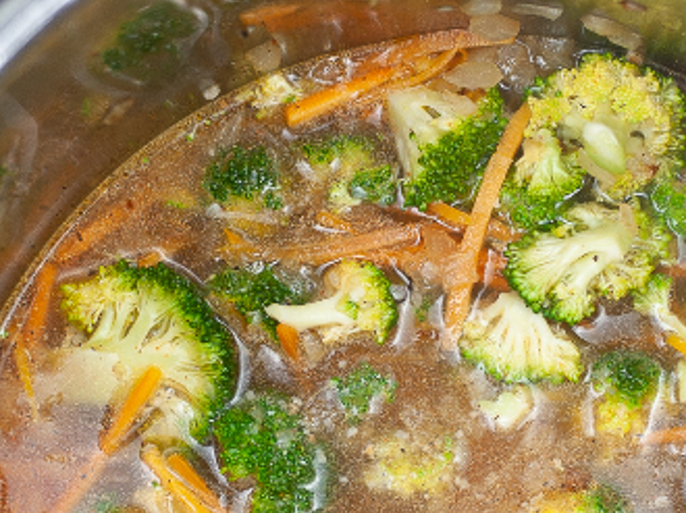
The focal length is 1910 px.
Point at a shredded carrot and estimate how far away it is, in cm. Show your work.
Position in the image: (481, 221)
Edges: (447, 327), (522, 104)
Size in pixels = √((522 − 447)² + (327 − 104)²) = 235 px
True size ≈ 4.8 cm
Distance from the camera = focal length × true size ÷ size in pixels = 1910 × 4.8 ÷ 235 = 39.0 cm
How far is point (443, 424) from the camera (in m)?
0.384
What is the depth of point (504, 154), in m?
0.389
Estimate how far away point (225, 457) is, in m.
0.379
